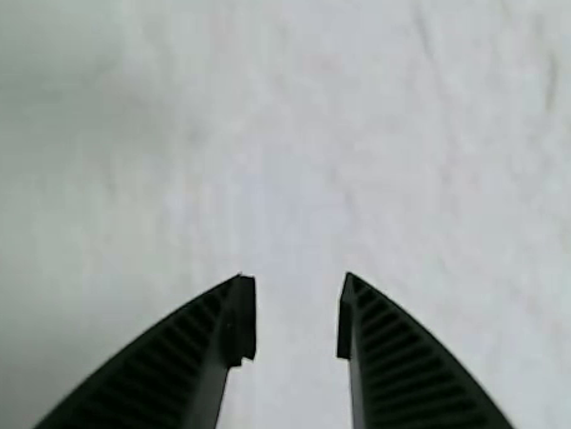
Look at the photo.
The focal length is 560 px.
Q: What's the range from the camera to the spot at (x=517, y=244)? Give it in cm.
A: Roughly 19.3cm
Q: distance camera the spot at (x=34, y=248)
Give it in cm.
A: Roughly 20.4cm
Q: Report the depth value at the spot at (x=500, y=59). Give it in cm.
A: Roughly 17.7cm
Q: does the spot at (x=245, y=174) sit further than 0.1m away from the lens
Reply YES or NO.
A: YES
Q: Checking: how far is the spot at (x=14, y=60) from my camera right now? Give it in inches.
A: Roughly 7.3in
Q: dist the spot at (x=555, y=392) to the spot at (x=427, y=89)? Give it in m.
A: Roughly 0.120m
